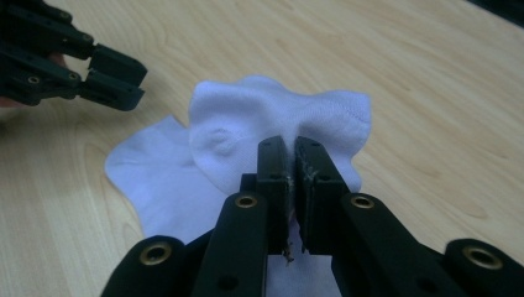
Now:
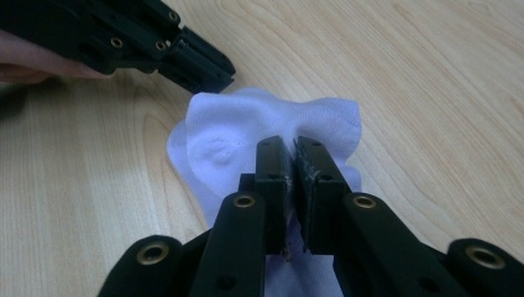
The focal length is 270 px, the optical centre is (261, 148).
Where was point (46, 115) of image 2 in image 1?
out of view
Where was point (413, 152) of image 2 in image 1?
hidden
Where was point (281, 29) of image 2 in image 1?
[191, 65]
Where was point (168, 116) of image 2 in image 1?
[104, 143]
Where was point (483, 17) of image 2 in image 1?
[338, 46]
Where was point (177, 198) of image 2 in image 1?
[114, 202]
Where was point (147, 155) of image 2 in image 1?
[89, 174]
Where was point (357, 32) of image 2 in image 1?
[249, 63]
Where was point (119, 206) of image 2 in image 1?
[68, 214]
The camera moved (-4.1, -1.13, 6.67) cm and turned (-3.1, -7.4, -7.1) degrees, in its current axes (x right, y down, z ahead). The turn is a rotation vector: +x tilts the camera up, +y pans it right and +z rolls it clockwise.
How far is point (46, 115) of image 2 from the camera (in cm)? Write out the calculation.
Match in image 1: out of view, so can't triangulate
Depth ≈ 19.0 cm
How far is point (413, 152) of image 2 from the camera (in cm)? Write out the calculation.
Match in image 1: hidden, so can't triangulate
Depth ≈ 16.5 cm
